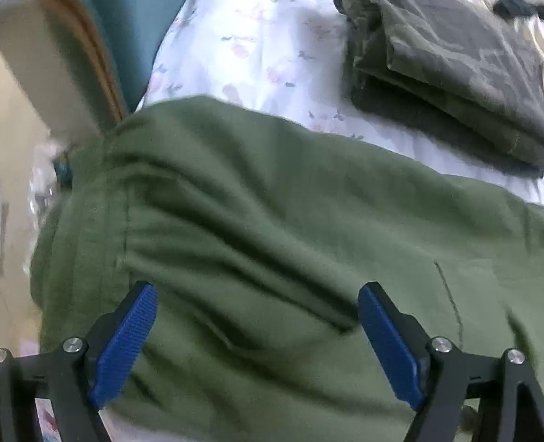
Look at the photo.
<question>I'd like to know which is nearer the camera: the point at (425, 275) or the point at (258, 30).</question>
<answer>The point at (425, 275)</answer>
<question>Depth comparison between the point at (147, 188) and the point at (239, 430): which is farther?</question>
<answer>The point at (147, 188)</answer>
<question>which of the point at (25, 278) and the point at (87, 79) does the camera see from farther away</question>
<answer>The point at (25, 278)</answer>
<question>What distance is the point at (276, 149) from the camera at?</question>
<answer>187 mm</answer>
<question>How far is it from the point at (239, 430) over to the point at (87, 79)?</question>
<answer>274 mm</answer>
